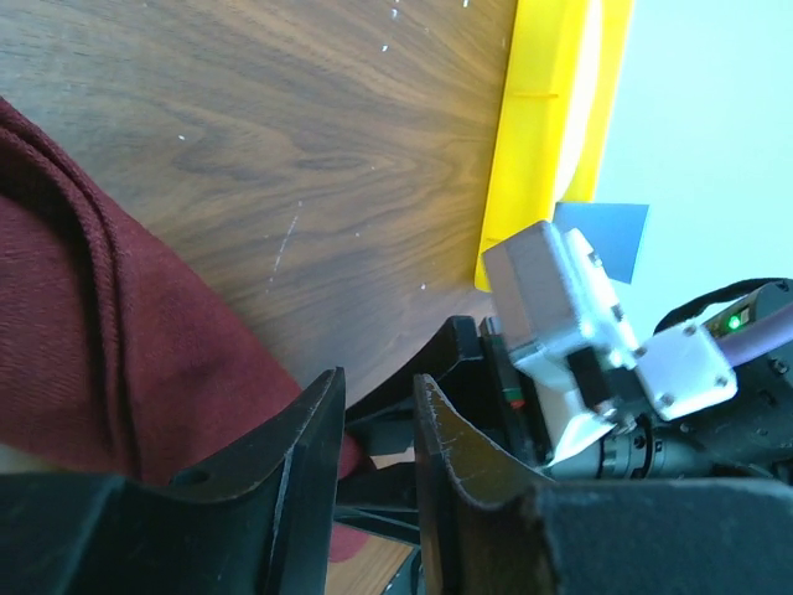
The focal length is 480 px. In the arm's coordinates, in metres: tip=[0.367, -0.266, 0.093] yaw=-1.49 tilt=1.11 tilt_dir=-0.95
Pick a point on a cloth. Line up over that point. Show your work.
Cloth: at (133, 374)
Where the gripper would land: (231, 336)
Offset right in the picture ≈ -0.041 m
Offset up in the picture ≈ 0.005 m (measured in the arm's xy plane; from this camera angle, the point appears below the landing spot)
Picture right, in the arm's axes = (cos(yaw), sin(yaw)) = (cos(-1.49), sin(-1.49)) = (0.081, -0.997)
Picture up, in the arm's axes = (-sin(yaw), cos(yaw)) = (0.997, 0.081)
Move = offset right × picture right + offset up × picture up = -0.041 × (0.081, -0.997) + 0.005 × (0.997, 0.081) = (0.002, 0.041) m
Target = tip + move = (0.367, -0.266) + (0.002, 0.041) = (0.369, -0.225) m
Distance to move = √(0.002² + 0.041²) = 0.041 m
Already lined up (within 0.02 m)? 0.041 ≥ 0.02, so no
